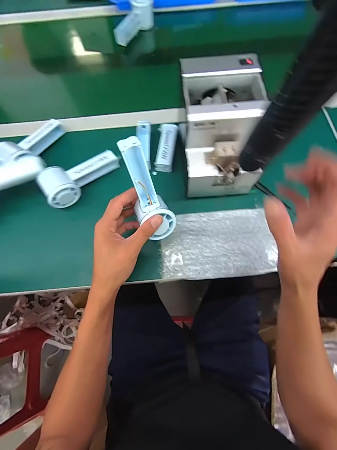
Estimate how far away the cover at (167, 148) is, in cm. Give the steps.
Edge pixels: (169, 124), (162, 172)
True size: about 10.2 cm
Apparent size = sqrt((169 - 162)^2 + (172 - 124)^2) = 49 px
Focal length: about 210 px
Depth = focal length * true size / apparent size = 210 * 10.2 / 49 = 43.7 cm
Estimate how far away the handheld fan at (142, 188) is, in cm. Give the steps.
Edge pixels: (119, 140), (165, 237)
True size: about 15.8 cm
Apparent size = sqrt((165 - 119)^2 + (237 - 140)^2) = 107 px
Depth = focal length * true size / apparent size = 210 * 15.8 / 107 = 31.0 cm
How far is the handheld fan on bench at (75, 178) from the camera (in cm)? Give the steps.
Edge pixels: (40, 189), (120, 166)
True size: about 16.3 cm
Apparent size = sqrt((120 - 40)^2 + (189 - 166)^2) = 83 px
Depth = focal length * true size / apparent size = 210 * 16.3 / 83 = 41.2 cm
